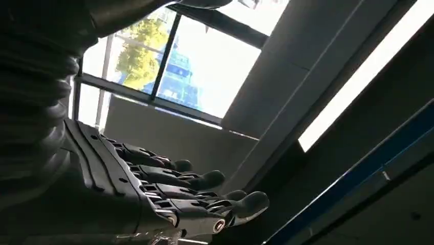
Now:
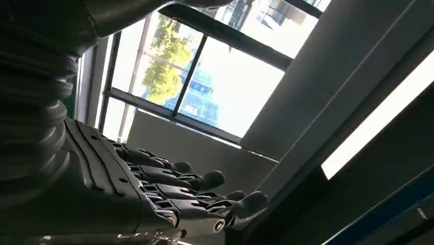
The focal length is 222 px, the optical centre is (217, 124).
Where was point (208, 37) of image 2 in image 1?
[182, 16]
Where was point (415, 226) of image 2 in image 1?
[380, 188]
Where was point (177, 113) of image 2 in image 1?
[156, 97]
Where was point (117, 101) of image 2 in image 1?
[91, 88]
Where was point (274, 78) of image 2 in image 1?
[251, 57]
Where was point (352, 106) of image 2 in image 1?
[326, 82]
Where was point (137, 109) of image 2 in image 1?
[113, 95]
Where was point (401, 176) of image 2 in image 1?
[370, 146]
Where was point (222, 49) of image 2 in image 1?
[199, 29]
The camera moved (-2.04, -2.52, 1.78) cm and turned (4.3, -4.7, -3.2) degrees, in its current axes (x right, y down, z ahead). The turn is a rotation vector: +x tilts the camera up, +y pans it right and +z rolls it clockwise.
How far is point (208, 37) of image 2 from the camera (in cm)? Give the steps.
Match in image 1: (182, 16)
Lens distortion: small
Without the rotation = (182, 16) rotated by (-4.3, 4.7, 3.2) degrees = (207, 36)
Disparity in x = 207 − 208 = -1 px, too small to triangulate
Estimated depth ≈ 260.7 cm
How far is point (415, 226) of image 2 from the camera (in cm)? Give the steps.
Match in image 1: (380, 188)
Lens distortion: small
Without the rotation = (380, 188) rotated by (-4.3, 4.7, 3.2) degrees = (410, 222)
Disparity in x = 410 − 415 = -5 px, too small to triangulate
Estimated depth ≈ 154.3 cm
